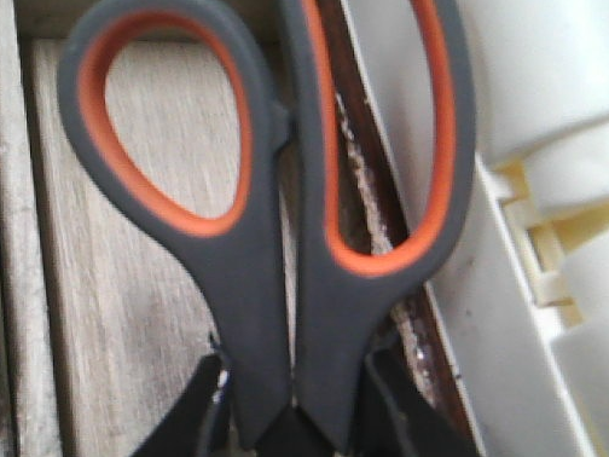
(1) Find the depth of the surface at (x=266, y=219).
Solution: About 4.4 in
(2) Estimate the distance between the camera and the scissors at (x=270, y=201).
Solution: About 4.4 in
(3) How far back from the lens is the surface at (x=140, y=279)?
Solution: About 7.7 in
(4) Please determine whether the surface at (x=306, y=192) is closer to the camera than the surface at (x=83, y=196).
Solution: Yep
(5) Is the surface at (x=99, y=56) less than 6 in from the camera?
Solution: Yep
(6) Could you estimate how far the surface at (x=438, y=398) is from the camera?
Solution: About 4.9 in
